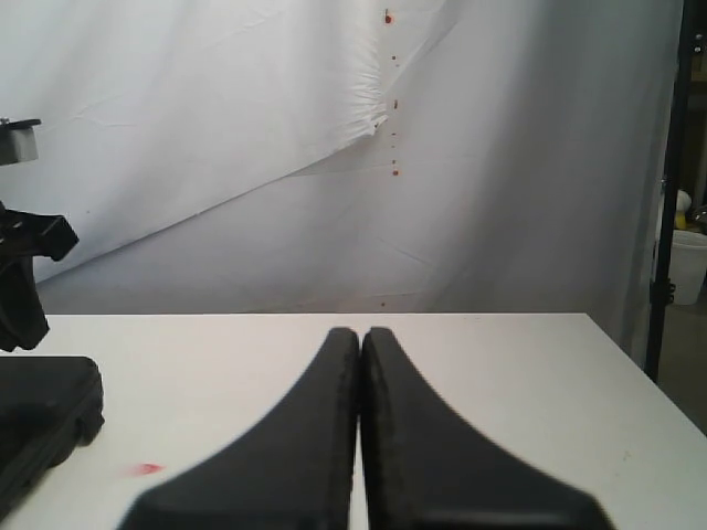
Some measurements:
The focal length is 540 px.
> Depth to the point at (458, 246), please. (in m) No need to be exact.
1.01 meters
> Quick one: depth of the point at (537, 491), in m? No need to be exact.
0.06 meters
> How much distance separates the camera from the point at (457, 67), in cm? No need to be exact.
92 centimeters
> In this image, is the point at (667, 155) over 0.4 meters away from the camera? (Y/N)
Y
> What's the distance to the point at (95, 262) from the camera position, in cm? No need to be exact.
99 centimeters
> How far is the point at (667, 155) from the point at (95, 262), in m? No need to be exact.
1.04 meters
